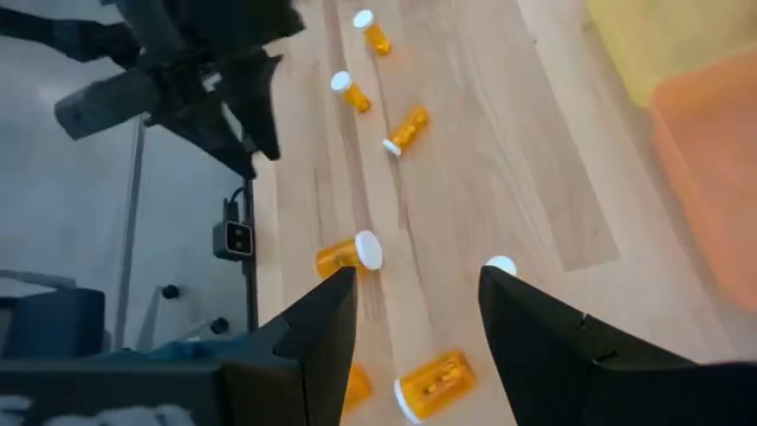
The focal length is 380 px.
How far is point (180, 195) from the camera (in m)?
2.002
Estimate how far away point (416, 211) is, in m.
0.438
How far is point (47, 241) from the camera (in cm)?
246.8
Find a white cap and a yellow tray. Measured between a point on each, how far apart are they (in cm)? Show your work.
White cap: at (367, 241), depth: about 42.7 cm
Yellow tray: at (666, 36), depth: about 36.6 cm
Gap across the image: about 35.6 cm
Depth gap = 42.7 - 36.6 = 6.1 cm
Distance = sqrt(gap across the image^2 + depth gap^2) = sqrt(35.6^2 + 6.1^2) = 36.1 cm
